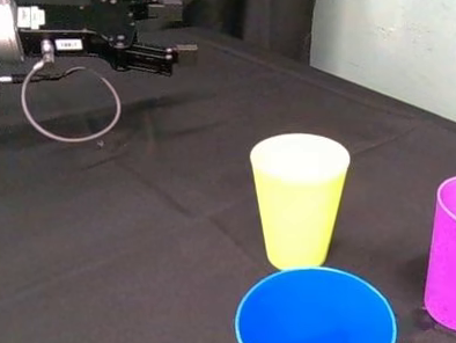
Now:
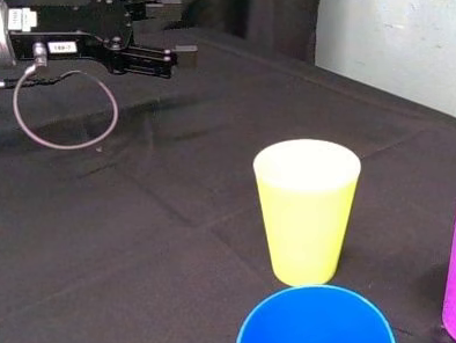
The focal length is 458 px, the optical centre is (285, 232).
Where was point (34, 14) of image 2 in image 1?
[42, 12]
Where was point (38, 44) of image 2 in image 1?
[46, 41]
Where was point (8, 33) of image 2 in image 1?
[18, 30]
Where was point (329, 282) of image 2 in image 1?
[323, 265]
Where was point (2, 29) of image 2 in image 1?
[12, 26]
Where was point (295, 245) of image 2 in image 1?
[288, 231]
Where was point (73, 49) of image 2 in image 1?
[79, 46]
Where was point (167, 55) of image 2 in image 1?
[168, 53]
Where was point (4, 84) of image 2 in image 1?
[11, 78]
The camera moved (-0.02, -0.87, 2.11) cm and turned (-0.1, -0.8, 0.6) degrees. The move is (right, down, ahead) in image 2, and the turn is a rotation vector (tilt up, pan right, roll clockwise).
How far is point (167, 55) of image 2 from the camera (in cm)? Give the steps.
In image 1: (168, 53)
Lens distortion: small
Without the rotation = (168, 53) rotated by (0.1, 0.8, -0.6) degrees = (173, 54)
Disparity in x = 173 - 167 = 6 px, too small to triangulate
Depth by eye ≈ 38.8 cm
